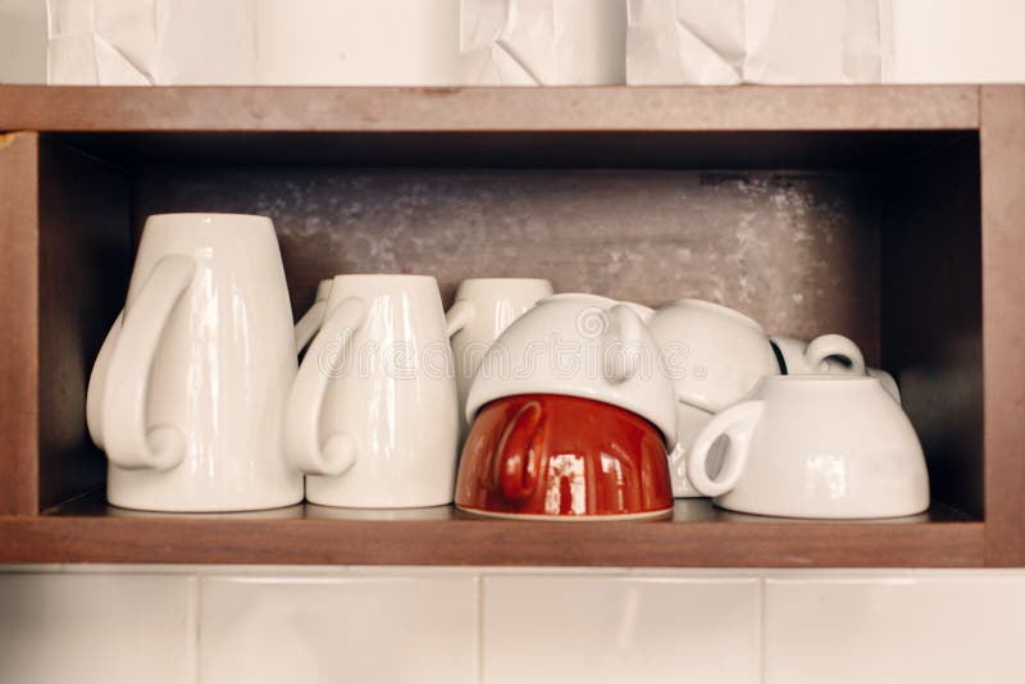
| range the tall white mug located at column 199, row 370 to the small white cup located at column 815, row 452 | 0.318 metres |
| real distance the spot at column 868, row 270 to the spot at column 328, row 238 | 0.326 metres |
| deeper of the red-brown ceramic bowl and the spot at column 328, row 238 | the spot at column 328, row 238 |
| lens-to-mug handle located at column 136, row 374 distance | 0.728 metres |
| the spot at column 868, row 270 vs the small white cup located at column 815, row 452 closest | the small white cup located at column 815, row 452 |
| depth reading for the tall white mug located at column 199, row 370 | 0.767 metres |
| estimated depth of the spot at column 768, row 124 | 0.736 metres |
| depth to the spot at column 247, row 279 | 0.780 metres |
